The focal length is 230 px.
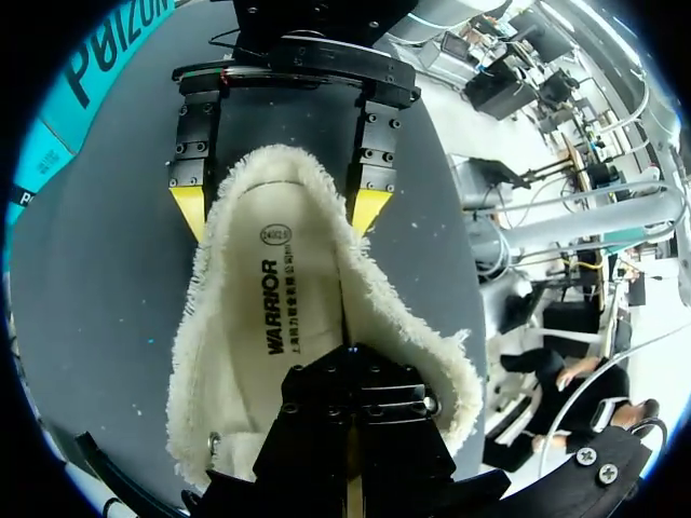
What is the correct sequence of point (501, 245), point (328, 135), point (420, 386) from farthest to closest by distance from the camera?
point (501, 245), point (328, 135), point (420, 386)

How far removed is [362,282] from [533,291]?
1.070m

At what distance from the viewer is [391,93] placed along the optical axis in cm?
9.7

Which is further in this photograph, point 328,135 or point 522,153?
point 522,153

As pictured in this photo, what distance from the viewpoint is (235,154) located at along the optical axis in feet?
0.440

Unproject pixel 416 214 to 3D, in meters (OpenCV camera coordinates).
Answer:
(0.054, -0.042, 0.183)

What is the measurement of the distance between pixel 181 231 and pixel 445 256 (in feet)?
0.679

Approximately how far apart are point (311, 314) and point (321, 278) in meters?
0.019

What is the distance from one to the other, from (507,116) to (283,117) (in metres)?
2.393

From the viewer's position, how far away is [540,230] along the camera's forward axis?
24.10 inches

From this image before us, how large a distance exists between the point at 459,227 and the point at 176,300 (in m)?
0.241

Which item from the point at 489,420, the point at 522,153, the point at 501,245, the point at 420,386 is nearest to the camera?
the point at 420,386

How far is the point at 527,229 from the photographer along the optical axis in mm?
664

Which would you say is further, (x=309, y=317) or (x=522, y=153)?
(x=522, y=153)

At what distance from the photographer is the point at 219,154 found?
13.0 cm

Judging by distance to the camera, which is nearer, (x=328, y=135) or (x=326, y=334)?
(x=326, y=334)

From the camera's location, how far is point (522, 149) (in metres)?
1.794

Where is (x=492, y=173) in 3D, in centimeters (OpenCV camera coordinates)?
(57.4, -37.3, 74.5)

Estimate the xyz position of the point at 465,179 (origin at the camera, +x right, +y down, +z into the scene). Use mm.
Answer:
(476, -355, 819)

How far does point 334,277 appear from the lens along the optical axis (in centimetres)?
12.1

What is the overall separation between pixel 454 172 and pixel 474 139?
1024 mm

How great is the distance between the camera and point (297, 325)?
0.114 meters

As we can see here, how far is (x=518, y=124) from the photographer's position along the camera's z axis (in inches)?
75.82
